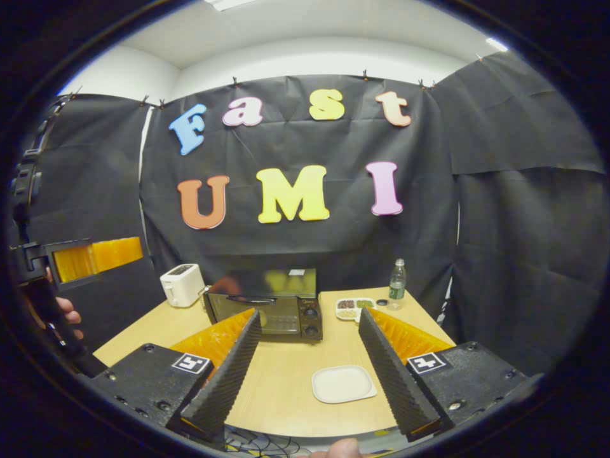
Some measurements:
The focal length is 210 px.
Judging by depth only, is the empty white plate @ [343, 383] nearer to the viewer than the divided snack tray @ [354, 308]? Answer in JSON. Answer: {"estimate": true}
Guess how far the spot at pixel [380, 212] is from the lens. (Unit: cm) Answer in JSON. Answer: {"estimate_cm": 96.6}
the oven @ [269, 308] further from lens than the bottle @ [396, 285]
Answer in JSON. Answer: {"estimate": false}
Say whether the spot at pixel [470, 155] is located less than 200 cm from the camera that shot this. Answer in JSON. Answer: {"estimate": true}
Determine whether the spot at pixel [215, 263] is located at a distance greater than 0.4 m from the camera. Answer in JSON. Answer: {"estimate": true}
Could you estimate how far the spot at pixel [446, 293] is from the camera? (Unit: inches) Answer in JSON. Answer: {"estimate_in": 37.5}
